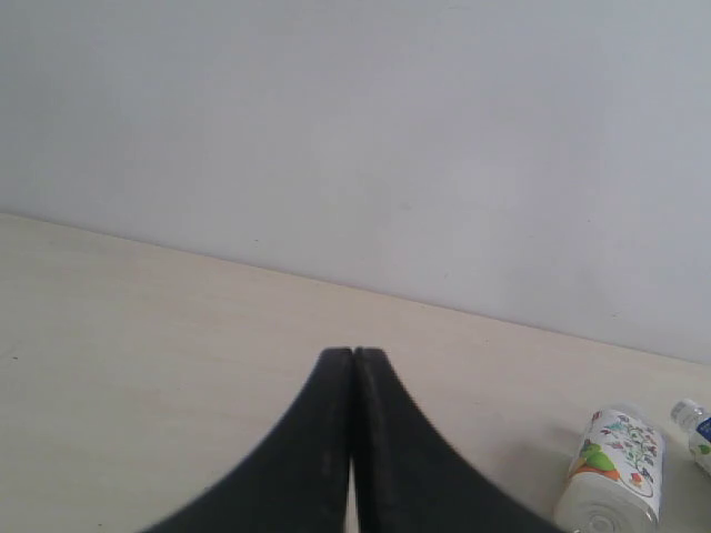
> how far apart pixel (590,383) and the printed bottle seen at (618,466)
In millimetres, please.
253
> what is distance of the printed bottle seen at (618,466) to the camera
In millimetres, please.
404
> How far from the camera would you say pixel (627,486) is? In millimetres, please.
384
> Please tell me the depth of pixel (551,83) as seen from the camera. In millimetres, please.
603
> How far is pixel (674,189) from me, looking through this camera? In millimetres, please.
663
> Of pixel (178,356) and pixel (590,383), which sits deeper in the scene?
pixel (590,383)
